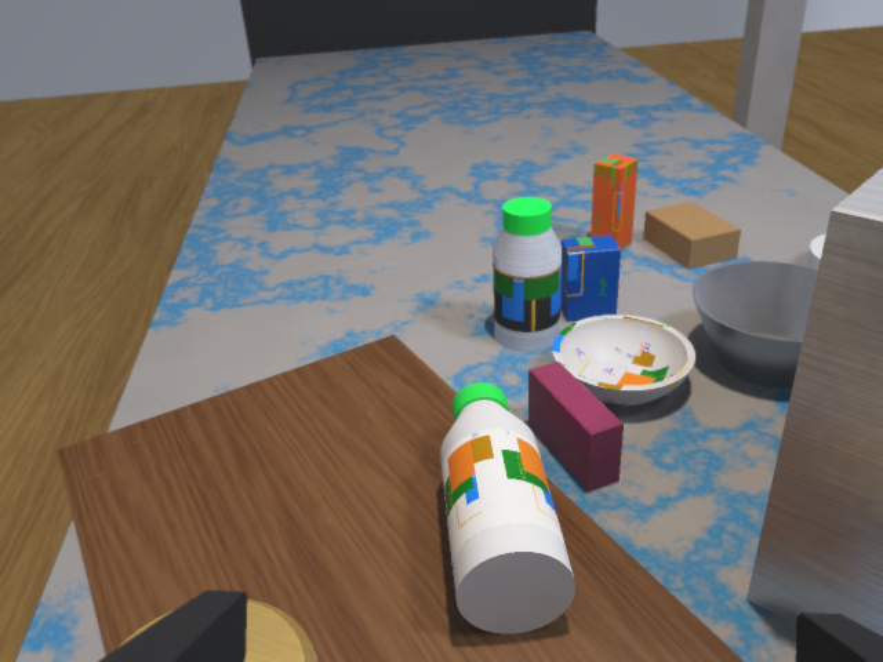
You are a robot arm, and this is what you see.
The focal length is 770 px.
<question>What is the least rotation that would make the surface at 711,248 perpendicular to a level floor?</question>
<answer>~0 degrees</answer>
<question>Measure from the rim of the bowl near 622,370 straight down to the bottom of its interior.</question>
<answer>~0.022 m</answer>
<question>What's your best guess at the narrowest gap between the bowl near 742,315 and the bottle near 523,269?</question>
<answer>~0.081 m</answer>
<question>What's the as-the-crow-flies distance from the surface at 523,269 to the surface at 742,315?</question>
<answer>~0.152 m</answer>
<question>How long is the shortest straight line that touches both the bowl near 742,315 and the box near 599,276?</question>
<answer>~0.052 m</answer>
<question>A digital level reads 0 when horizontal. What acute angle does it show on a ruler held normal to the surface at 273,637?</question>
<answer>~90 degrees</answer>
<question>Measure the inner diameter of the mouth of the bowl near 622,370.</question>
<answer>~0.074 m</answer>
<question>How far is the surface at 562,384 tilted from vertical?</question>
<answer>~90 degrees</answer>
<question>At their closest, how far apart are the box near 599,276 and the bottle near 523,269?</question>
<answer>~0.009 m</answer>
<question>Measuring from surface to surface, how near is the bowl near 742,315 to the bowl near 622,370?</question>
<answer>~0.013 m</answer>
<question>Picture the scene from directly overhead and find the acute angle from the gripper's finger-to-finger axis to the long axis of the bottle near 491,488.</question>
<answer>~83 degrees</answer>
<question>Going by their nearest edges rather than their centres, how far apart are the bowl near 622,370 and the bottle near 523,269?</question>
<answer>~0.017 m</answer>
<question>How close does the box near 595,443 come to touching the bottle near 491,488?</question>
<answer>~0.016 m</answer>
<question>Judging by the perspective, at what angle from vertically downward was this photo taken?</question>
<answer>~59 degrees</answer>
